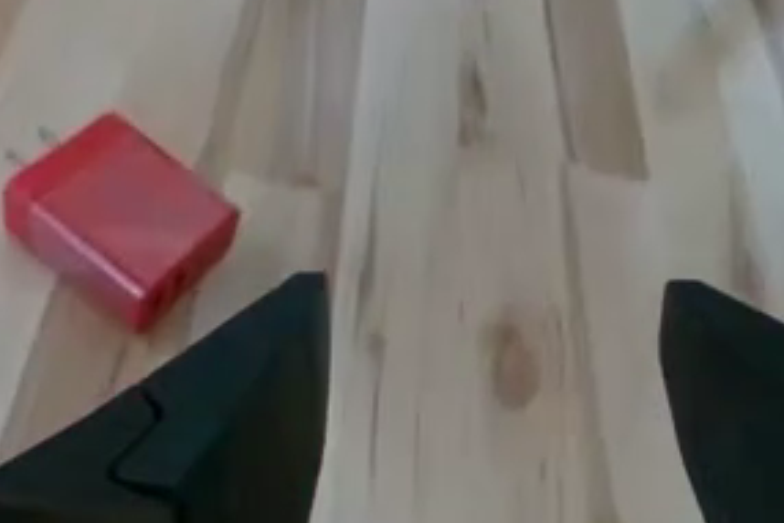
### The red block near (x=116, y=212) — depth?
26.9 cm

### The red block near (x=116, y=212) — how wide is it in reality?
6.0 cm

